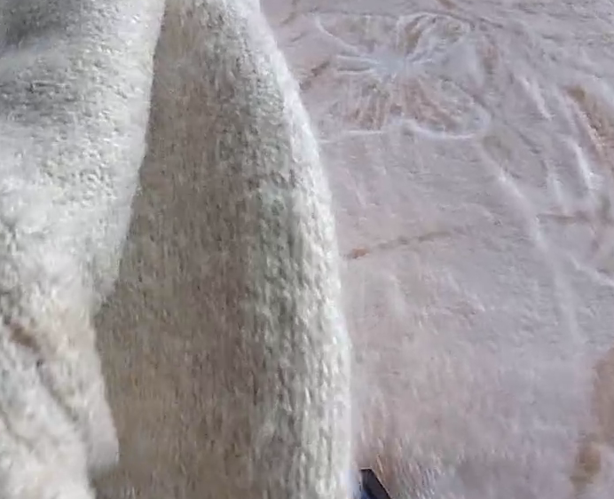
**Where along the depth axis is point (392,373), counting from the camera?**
13.6 centimeters

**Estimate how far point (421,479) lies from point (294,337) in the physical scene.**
5.1 centimeters

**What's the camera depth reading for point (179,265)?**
11.9 centimeters

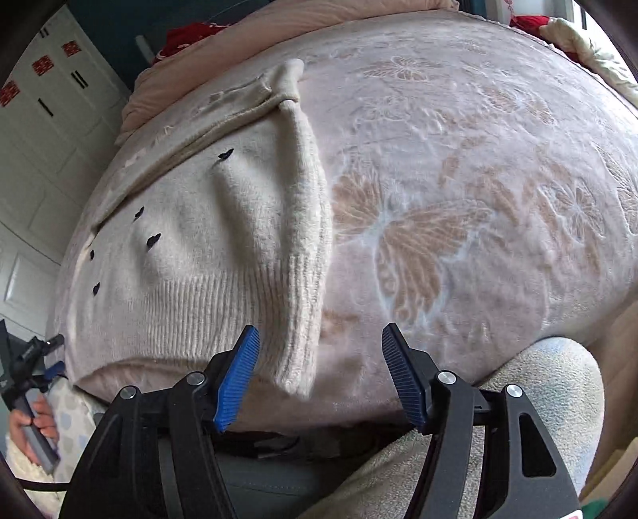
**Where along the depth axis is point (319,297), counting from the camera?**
14.5 centimeters

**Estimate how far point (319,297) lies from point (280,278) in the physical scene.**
2.7 centimeters

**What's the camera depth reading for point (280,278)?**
15.1 centimeters

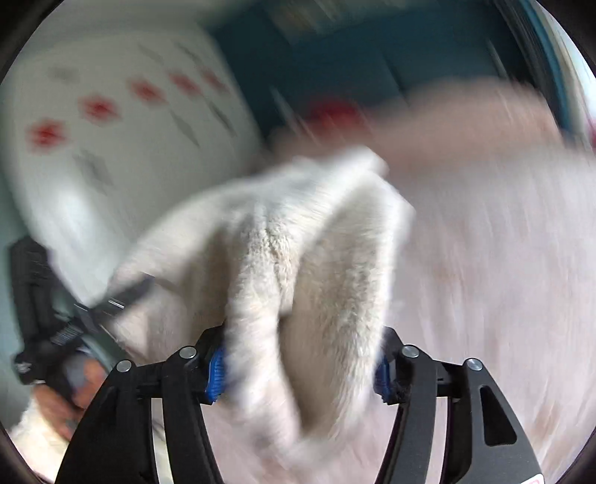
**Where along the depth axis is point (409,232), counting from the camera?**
49.7 centimeters

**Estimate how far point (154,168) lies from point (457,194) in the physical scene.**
150.3 centimeters

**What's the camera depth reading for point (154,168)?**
114.2 centimeters

